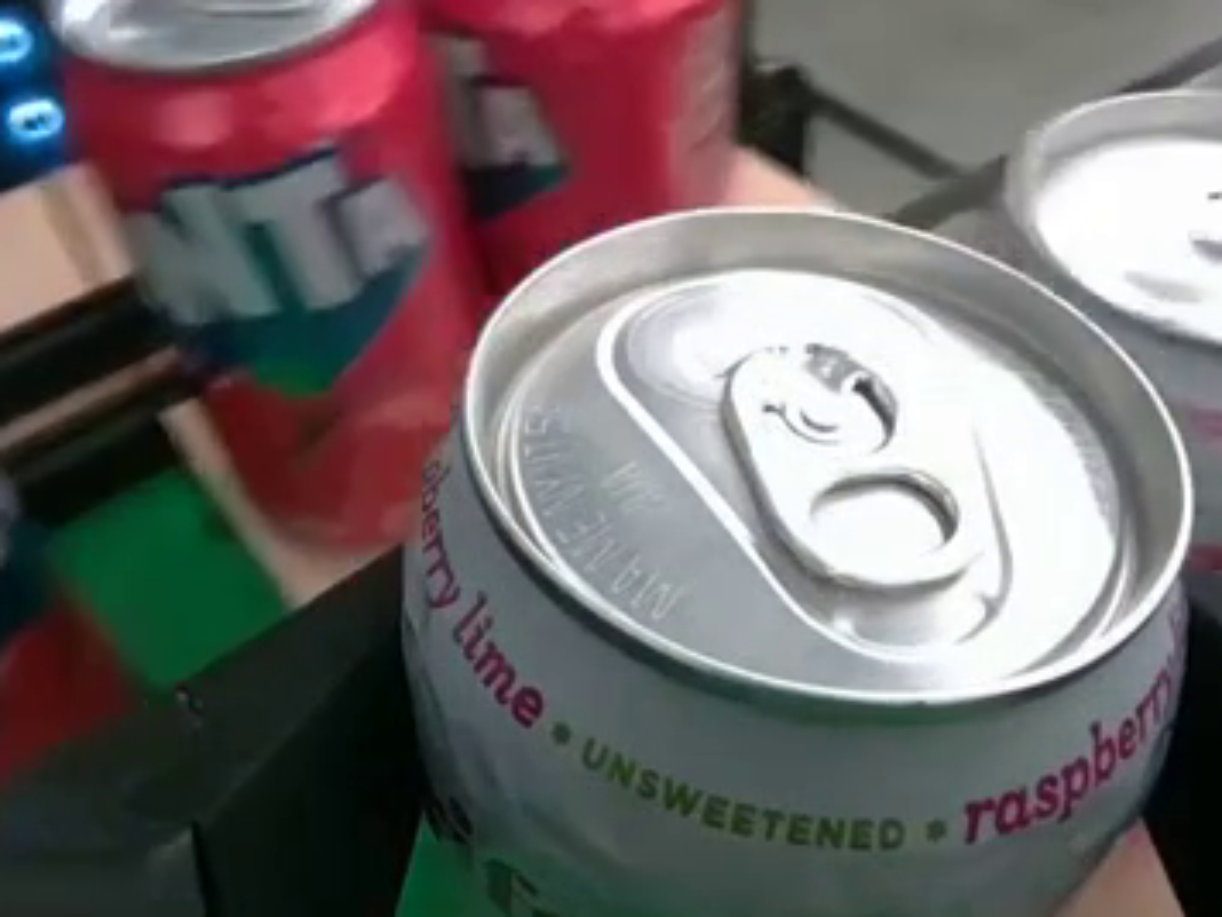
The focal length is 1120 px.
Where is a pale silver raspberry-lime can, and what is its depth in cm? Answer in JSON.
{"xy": [798, 657], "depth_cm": 7.0}
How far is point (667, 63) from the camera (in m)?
0.215
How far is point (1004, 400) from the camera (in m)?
0.089
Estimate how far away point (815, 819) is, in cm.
6.9
